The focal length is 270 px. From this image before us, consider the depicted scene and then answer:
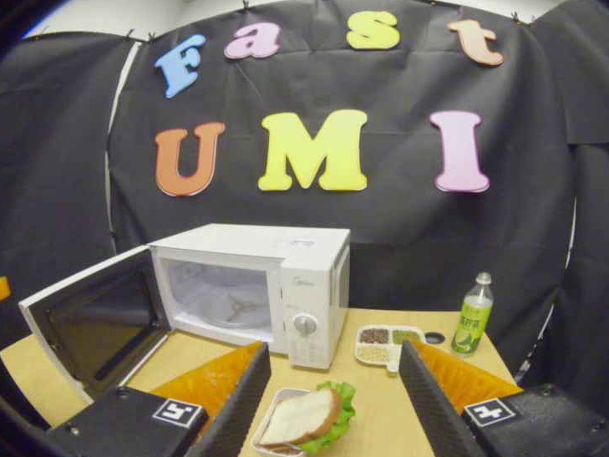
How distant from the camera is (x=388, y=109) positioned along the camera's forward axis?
0.719 m

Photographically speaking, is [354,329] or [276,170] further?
[276,170]

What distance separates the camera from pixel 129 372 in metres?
0.390

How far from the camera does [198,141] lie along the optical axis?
0.837 metres

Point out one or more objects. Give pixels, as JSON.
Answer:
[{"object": "bread-and-lettuce sandwich", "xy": [307, 418]}]

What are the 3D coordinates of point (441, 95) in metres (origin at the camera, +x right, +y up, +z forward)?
(0.420, 0.489, 0.666)

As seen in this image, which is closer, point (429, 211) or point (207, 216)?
point (429, 211)

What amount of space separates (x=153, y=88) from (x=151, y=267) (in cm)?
79.0

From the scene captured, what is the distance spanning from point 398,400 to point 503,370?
25.2cm

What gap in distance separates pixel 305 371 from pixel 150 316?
15.45 inches

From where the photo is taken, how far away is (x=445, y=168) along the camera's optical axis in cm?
70.1

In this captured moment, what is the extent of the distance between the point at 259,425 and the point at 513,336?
926 millimetres

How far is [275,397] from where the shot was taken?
342 mm

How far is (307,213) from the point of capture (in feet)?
2.713

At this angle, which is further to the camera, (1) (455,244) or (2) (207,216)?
(2) (207,216)

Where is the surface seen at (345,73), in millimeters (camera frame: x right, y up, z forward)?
(121, 578, 731)

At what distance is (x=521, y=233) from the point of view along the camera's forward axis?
64.2cm

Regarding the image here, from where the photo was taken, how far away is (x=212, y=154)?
837 millimetres
